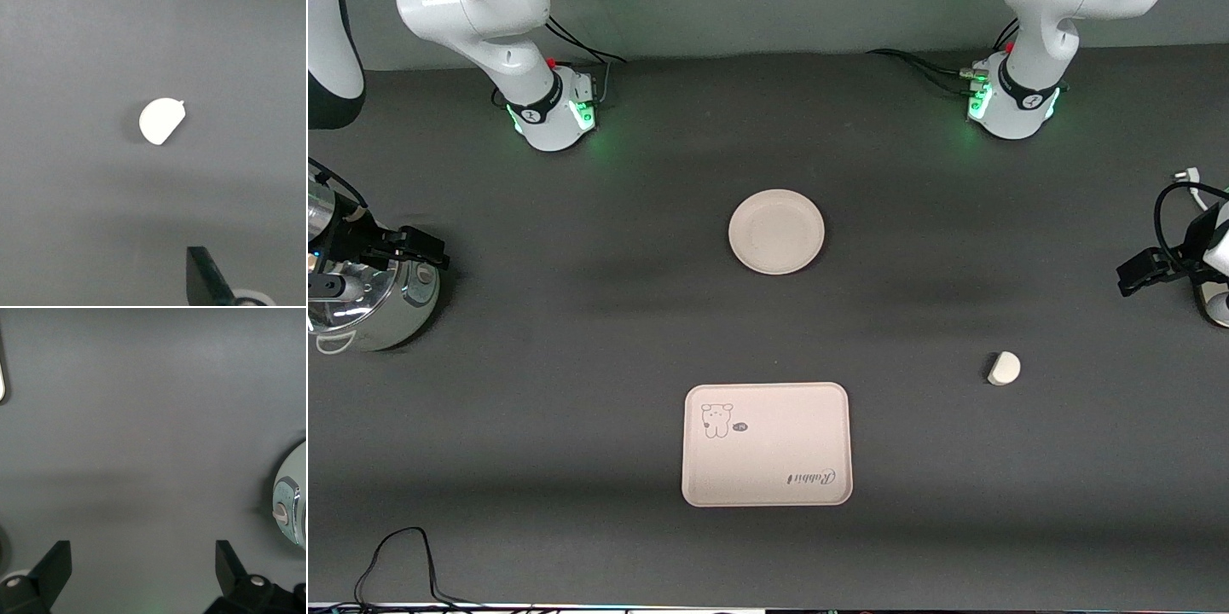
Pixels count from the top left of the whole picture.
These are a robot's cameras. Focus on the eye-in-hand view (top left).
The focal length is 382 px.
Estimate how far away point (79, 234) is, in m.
0.541
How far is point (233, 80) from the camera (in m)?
0.507
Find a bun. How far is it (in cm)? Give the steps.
Location: (161, 120)
Edges: (144, 137), (175, 99)
Apparent span = √((175 − 144)² + (137 − 99)²) = 49 px
Real span ≈ 6.3 cm
Depth = focal length × real span ÷ apparent span = 382 × 6.3 ÷ 49 = 49.1 cm
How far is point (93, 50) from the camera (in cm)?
50.4
